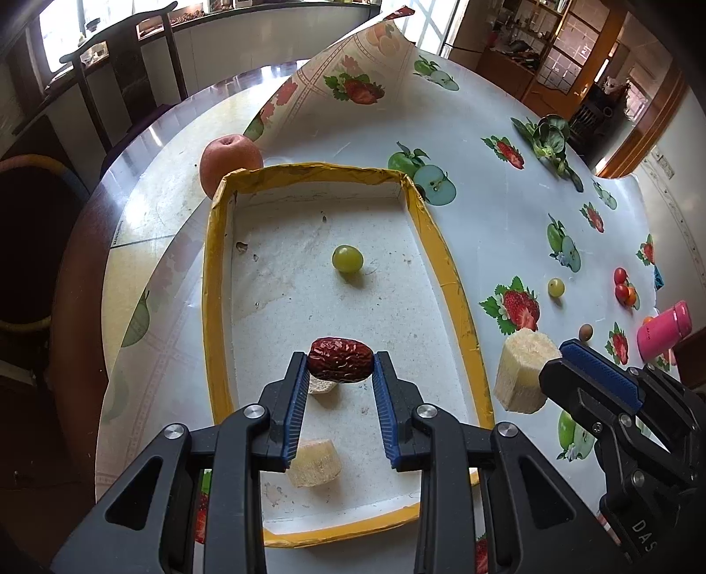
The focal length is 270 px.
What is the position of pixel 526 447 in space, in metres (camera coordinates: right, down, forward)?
(0.054, 0.045, 0.055)

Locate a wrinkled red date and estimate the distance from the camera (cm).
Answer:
(341, 359), 11.2 cm

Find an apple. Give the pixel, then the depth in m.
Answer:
[230,161], 0.221 m

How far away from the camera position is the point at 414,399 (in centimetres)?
8.7

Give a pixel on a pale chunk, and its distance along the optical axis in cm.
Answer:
[314,464], 14.3 cm

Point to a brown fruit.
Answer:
(586, 332)

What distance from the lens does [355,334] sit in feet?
0.725

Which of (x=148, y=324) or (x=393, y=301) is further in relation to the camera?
(x=393, y=301)

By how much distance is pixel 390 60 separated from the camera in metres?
0.334

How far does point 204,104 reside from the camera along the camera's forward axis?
40.8 centimetres

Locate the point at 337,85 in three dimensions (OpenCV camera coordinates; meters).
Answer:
(-0.002, -0.296, 0.313)

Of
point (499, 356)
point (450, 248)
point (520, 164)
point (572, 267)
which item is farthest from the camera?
point (520, 164)

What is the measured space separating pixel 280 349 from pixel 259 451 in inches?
5.60

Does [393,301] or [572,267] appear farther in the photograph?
[572,267]

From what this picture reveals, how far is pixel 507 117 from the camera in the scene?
1.209 ft

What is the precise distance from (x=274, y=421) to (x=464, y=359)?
178 millimetres

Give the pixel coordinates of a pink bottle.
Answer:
[664,330]

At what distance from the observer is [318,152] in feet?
0.984

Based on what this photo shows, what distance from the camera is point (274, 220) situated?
25.4 cm

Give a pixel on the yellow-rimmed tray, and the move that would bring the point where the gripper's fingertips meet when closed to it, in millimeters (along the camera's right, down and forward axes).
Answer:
[446,270], offset (93, -52, 91)

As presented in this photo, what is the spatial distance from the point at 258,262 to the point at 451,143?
1.003ft

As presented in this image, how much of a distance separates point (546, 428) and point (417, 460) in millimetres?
255

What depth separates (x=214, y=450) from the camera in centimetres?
6.5
